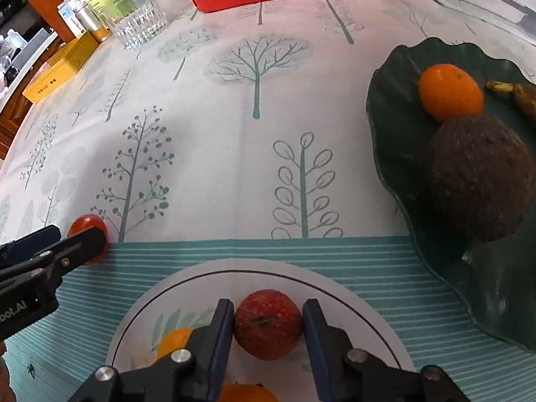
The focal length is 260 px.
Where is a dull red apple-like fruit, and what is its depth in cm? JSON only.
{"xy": [268, 324], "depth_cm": 10.5}
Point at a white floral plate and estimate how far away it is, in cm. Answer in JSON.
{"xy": [360, 329], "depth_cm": 12.1}
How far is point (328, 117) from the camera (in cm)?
15.9
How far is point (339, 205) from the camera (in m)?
0.141
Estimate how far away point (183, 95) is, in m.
0.195
